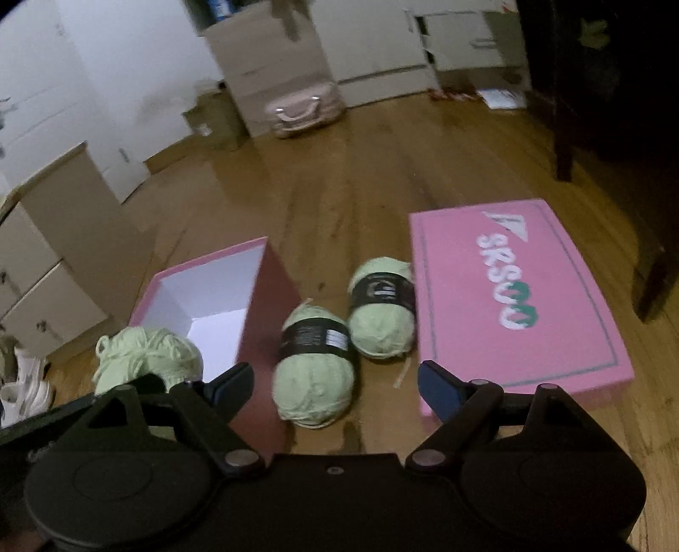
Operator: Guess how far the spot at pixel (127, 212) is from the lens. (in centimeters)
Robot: 126.1
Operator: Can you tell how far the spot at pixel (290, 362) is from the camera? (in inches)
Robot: 11.5
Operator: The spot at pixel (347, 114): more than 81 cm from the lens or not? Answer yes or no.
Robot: Yes
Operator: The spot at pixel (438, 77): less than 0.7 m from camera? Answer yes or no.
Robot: No
